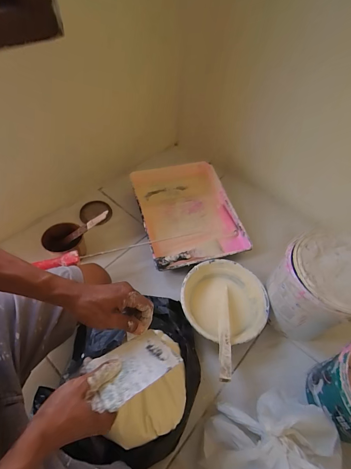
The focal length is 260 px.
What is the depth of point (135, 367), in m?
0.341
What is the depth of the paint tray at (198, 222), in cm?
80.2
